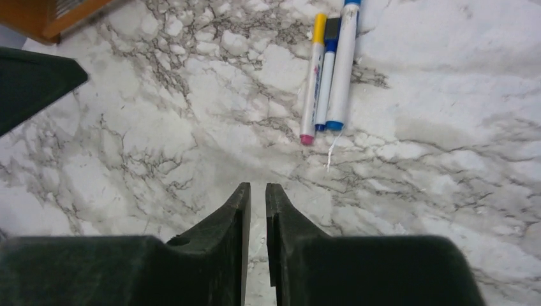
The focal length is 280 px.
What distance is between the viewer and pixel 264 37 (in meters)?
0.284

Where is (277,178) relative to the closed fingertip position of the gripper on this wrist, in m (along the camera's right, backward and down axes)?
(0.011, -0.105, 0.003)

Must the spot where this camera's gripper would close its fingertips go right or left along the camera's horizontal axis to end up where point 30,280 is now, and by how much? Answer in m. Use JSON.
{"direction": "left", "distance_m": 0.021}

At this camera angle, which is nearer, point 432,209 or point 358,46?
point 432,209

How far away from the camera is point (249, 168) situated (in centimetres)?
26.6

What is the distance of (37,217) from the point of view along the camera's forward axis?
0.367 m

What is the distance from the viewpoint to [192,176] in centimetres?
28.7

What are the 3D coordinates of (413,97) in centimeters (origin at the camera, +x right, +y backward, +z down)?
(11.4, -22.4, -4.6)

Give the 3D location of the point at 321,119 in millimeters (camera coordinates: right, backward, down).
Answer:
(42, -239, -31)

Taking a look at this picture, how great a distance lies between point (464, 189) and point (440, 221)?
29mm

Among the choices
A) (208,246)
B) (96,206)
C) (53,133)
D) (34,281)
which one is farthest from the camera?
(53,133)

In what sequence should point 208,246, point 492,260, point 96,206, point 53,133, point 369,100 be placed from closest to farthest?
point 208,246
point 492,260
point 369,100
point 96,206
point 53,133

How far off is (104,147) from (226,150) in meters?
0.174

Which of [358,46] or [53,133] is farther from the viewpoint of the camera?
[53,133]

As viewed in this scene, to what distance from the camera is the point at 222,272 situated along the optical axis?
64mm

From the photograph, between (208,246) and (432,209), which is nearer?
(208,246)

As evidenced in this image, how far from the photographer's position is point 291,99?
26.2 cm

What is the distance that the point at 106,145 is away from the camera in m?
0.342

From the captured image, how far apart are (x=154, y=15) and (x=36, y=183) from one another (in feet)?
0.925

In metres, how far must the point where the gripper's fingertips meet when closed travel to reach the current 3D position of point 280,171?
0.106

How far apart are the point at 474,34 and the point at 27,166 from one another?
1.817 feet

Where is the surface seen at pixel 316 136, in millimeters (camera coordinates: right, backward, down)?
(39, -248, -16)

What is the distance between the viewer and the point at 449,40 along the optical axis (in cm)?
22.1

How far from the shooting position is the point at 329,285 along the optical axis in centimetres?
3.1

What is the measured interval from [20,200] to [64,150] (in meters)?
0.104

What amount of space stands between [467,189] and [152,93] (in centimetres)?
32.8

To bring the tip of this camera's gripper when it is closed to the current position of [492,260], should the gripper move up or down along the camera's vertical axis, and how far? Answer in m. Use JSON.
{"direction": "down", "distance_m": 0.054}
